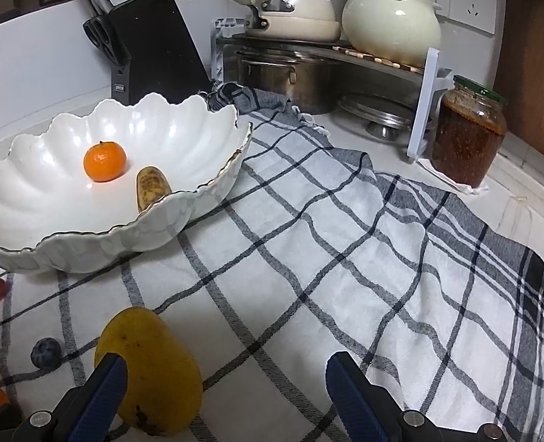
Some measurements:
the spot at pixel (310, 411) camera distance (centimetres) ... 14.0
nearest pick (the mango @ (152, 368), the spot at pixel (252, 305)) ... mango @ (152, 368)
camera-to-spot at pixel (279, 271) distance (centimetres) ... 22.0
